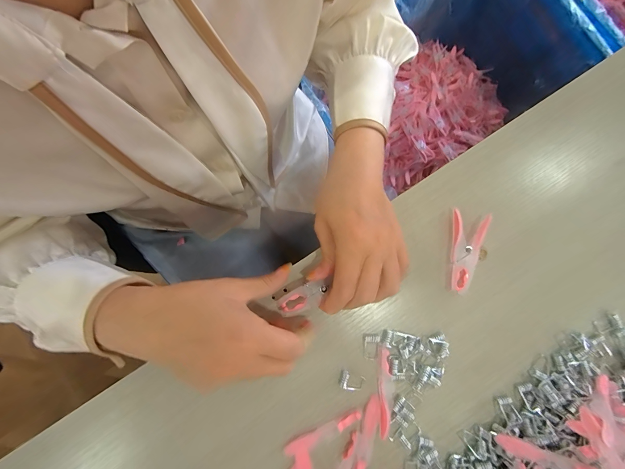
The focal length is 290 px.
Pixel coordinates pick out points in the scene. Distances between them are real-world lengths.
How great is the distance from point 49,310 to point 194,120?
0.606ft

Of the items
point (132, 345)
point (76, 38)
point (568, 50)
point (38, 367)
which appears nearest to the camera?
point (76, 38)

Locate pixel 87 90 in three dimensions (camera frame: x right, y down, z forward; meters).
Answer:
(-0.128, -0.082, 0.166)

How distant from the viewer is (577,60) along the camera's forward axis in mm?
713

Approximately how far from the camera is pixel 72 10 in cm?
14.7

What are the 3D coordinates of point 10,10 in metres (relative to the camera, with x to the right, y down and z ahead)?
(-0.135, -0.100, 0.130)

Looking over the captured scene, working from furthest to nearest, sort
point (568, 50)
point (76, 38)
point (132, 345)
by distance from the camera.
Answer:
1. point (568, 50)
2. point (132, 345)
3. point (76, 38)

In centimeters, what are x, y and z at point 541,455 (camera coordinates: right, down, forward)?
(19.6, 18.9, 25.0)

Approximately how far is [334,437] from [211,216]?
10.33 inches

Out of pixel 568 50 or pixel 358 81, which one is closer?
pixel 358 81

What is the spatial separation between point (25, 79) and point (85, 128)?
37 millimetres

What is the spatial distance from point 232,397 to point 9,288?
203mm

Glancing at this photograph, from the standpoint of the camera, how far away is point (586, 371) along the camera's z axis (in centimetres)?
27.9

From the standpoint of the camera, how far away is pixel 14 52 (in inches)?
5.32

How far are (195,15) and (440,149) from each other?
0.730m

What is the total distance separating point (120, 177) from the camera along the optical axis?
0.231 meters

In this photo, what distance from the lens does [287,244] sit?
516 mm

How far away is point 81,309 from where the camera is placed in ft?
0.699

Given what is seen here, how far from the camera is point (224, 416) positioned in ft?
0.925

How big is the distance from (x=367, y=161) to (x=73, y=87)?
20.7 cm

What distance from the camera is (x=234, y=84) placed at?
0.711 ft

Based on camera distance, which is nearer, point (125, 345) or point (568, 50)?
point (125, 345)
